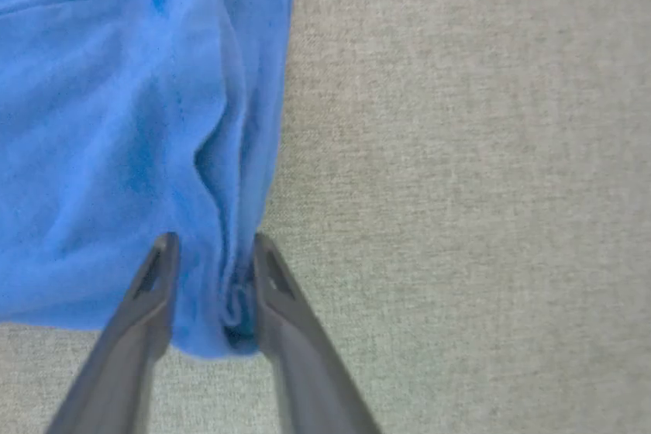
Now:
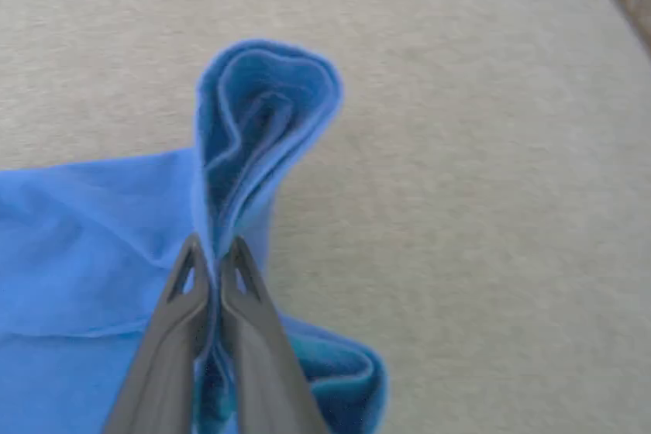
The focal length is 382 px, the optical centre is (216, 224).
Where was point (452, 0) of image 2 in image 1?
out of view
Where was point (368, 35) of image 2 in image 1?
out of view
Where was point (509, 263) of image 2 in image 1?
[642, 60]
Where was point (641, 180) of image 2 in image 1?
out of view
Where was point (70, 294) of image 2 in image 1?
[85, 5]
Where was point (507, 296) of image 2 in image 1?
[635, 96]
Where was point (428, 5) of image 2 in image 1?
out of view
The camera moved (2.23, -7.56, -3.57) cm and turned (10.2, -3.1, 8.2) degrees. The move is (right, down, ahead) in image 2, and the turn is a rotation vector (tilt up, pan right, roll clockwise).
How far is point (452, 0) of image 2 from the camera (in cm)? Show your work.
Same point in image 1: out of view, so can't triangulate
Estimated depth ≈ 21.0 cm
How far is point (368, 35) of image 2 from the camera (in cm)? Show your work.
Same point in image 1: out of view, so can't triangulate
Estimated depth ≈ 20.5 cm
